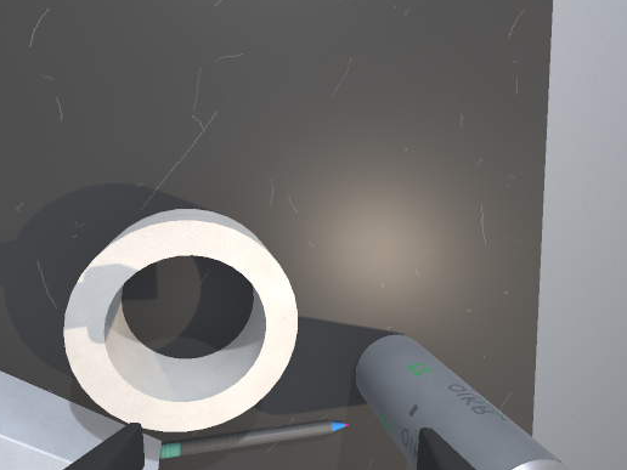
Work out how far the pen at [248, 439] is from the camera's viewpoint. No need to be exact. Reply in plain English.
Roughly 26cm.
Please determine how far apart the pen at [248, 439] and the can at [470, 429] are. No need to be exact. Reply in plain English.
That's roughly 14cm.
Of the two, the point at [547, 378] and the can at [470, 429], which is closest to the camera? Reply in plain English.
The can at [470, 429] is nearer the lens.
which one closer to camera, the point at [244, 259] or the point at [546, 180]? Reply in plain English.
The point at [244, 259] is in front.
So which is further, the point at [606, 349] or the point at [372, 4]? Reply in plain English.
The point at [606, 349] lies farther out.
Distance between the point at [52, 436] and the point at [244, 259] please
No need to be exact. Reply in plain English.
Approximately 13cm.
Camera distance of the point at [52, 436]? No need to be exact. Reply in plain English.
Its depth is about 21cm.
